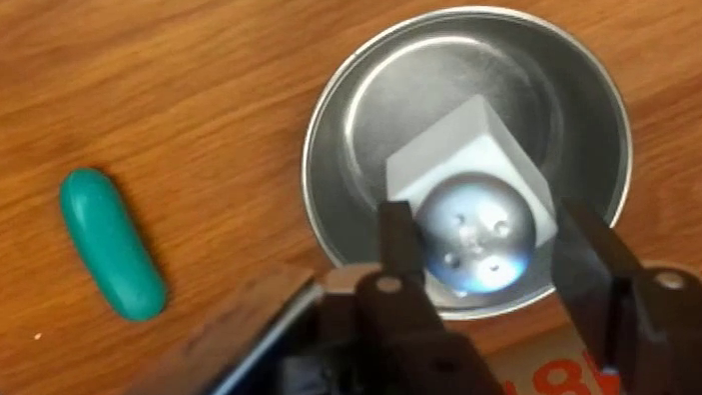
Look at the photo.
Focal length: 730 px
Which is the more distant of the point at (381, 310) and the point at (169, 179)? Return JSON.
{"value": "point at (169, 179)"}
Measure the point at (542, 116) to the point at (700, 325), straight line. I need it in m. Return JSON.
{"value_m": 0.20}
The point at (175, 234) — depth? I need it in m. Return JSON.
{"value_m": 0.33}
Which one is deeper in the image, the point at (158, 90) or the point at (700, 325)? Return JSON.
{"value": "point at (158, 90)"}
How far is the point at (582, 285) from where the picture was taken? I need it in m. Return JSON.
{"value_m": 0.14}
